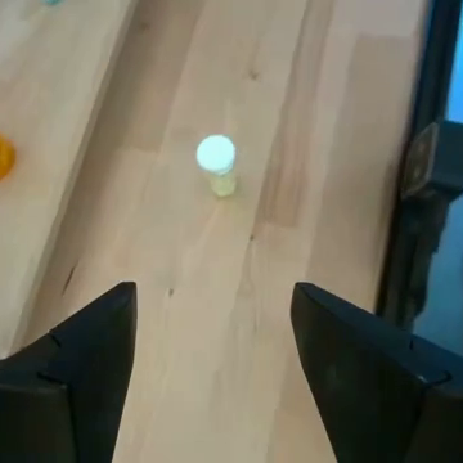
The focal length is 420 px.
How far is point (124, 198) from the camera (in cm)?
36.0
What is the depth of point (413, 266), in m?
0.297
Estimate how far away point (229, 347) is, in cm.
31.2
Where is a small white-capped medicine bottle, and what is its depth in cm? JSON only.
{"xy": [215, 149], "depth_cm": 28.5}
